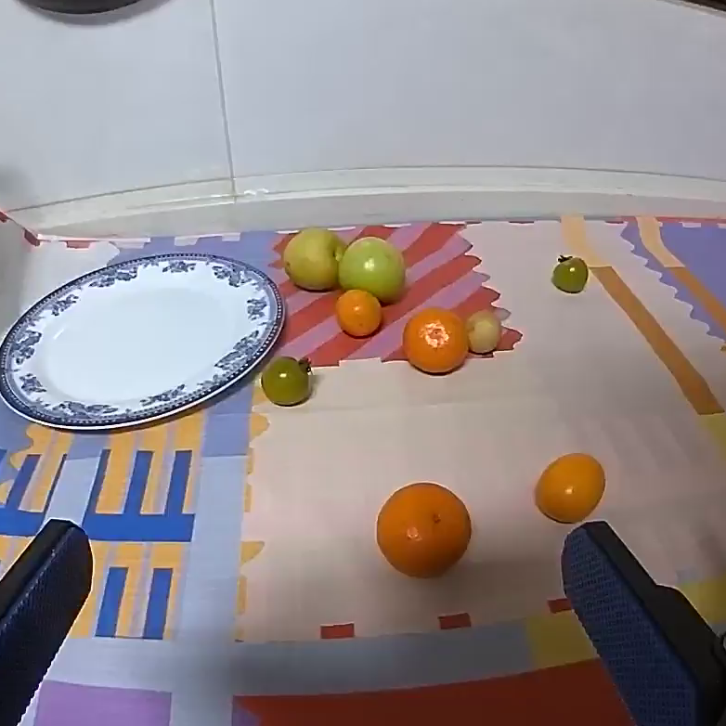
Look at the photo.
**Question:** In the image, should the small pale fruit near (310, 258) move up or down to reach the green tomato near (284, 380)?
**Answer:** Down

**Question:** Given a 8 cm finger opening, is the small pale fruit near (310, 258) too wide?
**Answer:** No

